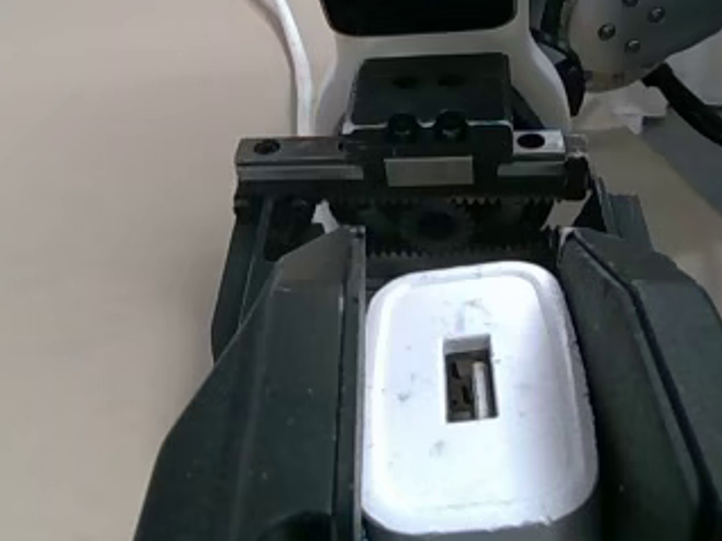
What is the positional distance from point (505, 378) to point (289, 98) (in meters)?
0.279

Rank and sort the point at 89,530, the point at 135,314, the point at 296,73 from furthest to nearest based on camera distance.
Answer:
1. the point at 296,73
2. the point at 135,314
3. the point at 89,530

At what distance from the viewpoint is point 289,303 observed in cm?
8.3

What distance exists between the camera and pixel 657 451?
0.068 metres

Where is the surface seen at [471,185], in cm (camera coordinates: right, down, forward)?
(2.4, -1.8, 19.1)

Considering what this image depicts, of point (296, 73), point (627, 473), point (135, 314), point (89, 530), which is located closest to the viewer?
point (627, 473)

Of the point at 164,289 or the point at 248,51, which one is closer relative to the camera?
the point at 164,289

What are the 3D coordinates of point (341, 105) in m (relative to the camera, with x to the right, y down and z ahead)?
(-0.005, -0.039, 0.210)

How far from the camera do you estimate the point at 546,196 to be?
192 millimetres

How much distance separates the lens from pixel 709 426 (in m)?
0.065

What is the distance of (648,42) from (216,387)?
0.752ft

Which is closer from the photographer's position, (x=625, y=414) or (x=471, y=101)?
(x=625, y=414)

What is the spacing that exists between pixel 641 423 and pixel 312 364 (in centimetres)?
2.7

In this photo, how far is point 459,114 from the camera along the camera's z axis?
0.184 m

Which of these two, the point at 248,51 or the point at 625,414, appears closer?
the point at 625,414

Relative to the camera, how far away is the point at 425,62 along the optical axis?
194mm

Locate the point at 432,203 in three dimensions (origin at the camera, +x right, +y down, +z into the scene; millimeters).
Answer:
(16, -15, 196)

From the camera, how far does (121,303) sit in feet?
0.775

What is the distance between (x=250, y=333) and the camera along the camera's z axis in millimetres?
79

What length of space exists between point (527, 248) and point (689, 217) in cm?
8.1

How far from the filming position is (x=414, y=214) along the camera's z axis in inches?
7.84

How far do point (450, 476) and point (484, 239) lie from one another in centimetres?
13.0

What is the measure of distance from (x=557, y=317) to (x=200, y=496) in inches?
1.64
